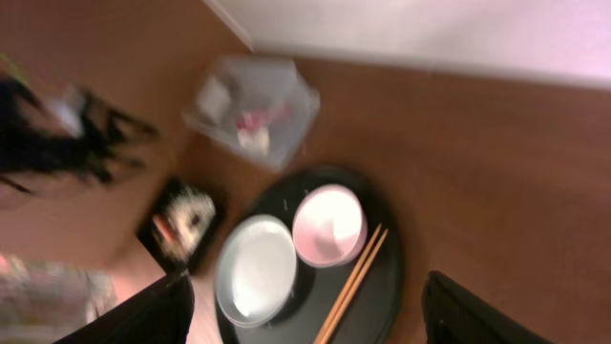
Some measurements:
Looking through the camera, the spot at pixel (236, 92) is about 81.1 cm away.
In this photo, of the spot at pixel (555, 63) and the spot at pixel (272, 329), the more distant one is the spot at pixel (272, 329).
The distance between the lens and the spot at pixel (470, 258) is 38.4 cm.
